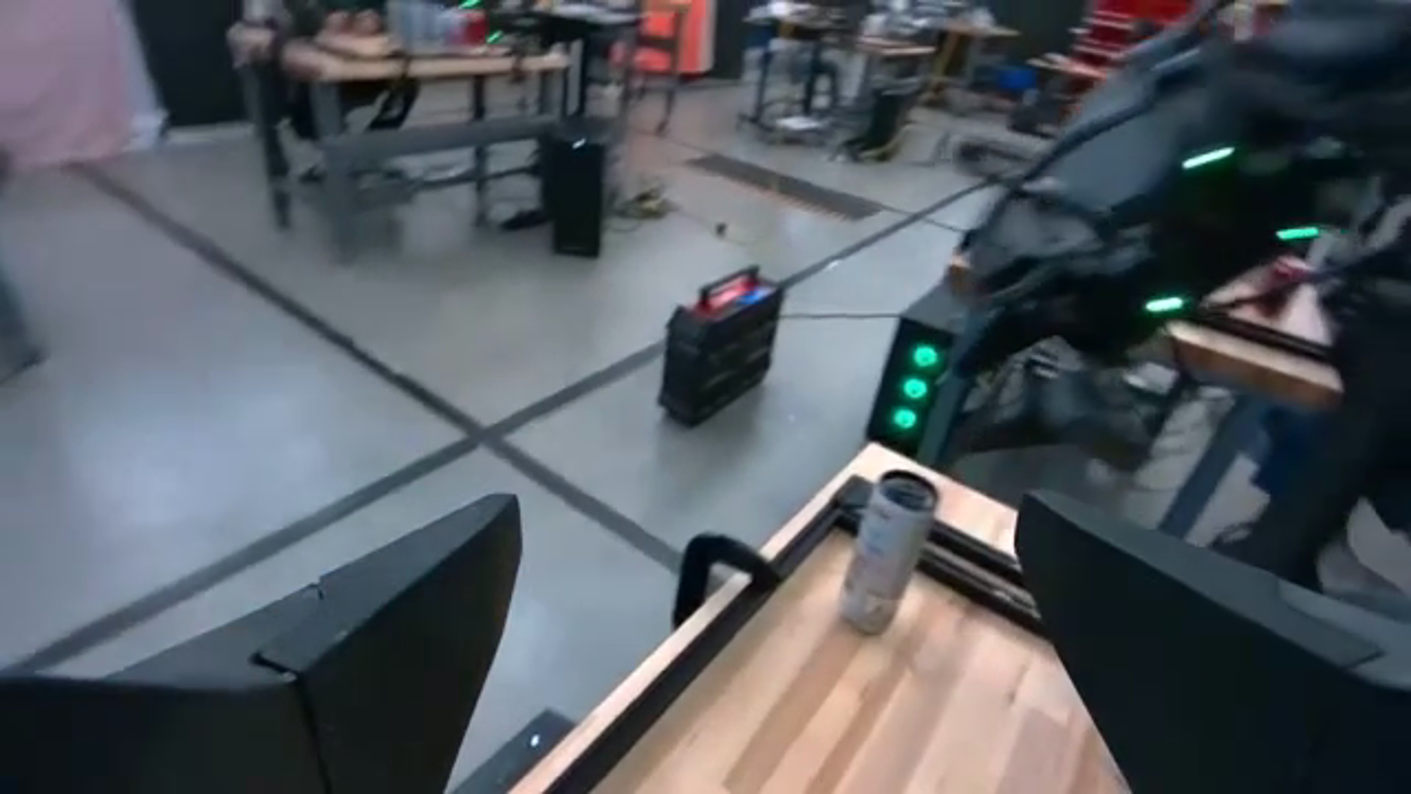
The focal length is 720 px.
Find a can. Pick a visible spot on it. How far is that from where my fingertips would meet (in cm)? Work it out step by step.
Where the fingertips would meet: pixel (776, 528), depth ~ 11.0 cm
Can: pixel (898, 514), depth ~ 60.6 cm
Ahead = object depth - fingertip depth = 60.6 - 11.0 = 49.6 cm
Right of the fingertips ~ 15.0 cm
Down from the fingertips ~ 7.6 cm
Total distance = sqrt(ahead**2 + right**2 + down**2) = sqrt(49.6**2 + 15.0**2 + 7.6**2) = 52.4 cm
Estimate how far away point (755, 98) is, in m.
6.243
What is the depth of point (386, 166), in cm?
341.4
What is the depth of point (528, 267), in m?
3.341
